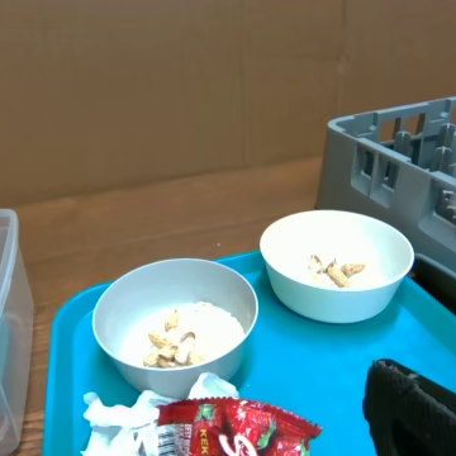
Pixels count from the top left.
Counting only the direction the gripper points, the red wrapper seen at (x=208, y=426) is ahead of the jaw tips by 2.5 in.
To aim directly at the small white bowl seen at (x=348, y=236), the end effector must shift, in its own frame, down.
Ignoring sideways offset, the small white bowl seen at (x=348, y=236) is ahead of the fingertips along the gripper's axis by 10.9 in.
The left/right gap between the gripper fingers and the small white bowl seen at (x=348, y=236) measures 6.6 in right.
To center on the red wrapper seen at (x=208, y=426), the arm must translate right.
